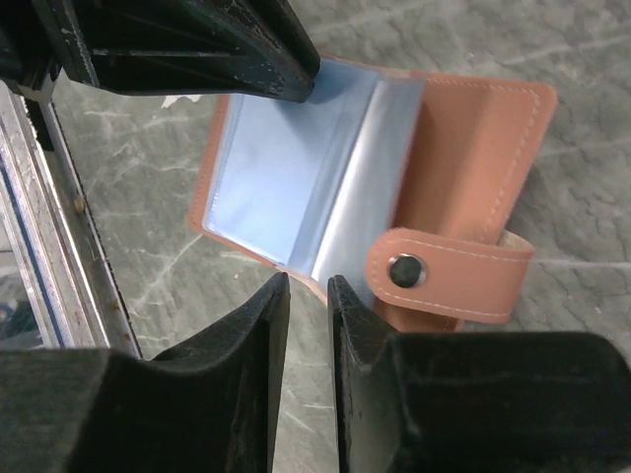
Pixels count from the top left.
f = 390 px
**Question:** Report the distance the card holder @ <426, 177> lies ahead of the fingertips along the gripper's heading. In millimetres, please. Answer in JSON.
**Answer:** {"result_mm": 15}

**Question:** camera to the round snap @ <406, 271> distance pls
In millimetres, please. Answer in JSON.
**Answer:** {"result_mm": 102}

